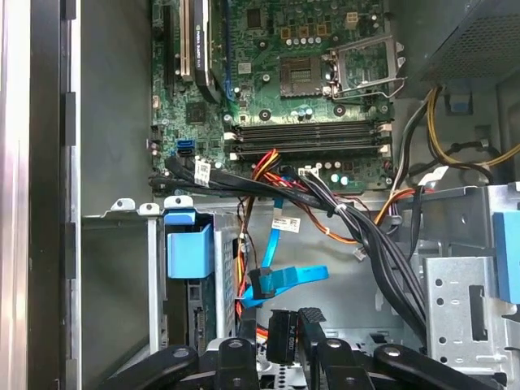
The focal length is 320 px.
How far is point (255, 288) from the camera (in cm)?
23.7
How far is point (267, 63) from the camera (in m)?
0.33
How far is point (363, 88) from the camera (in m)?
0.31
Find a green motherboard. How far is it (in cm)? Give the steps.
Position in the image: (273, 77)
Opposite edges: (153, 97), (387, 97)
Apparent size = 387 − 153 = 234 px
Actual size ≈ 23.9 cm
Depth = focal length × actual size ÷ apparent size = 320 × 23.9 ÷ 234 = 32.7 cm
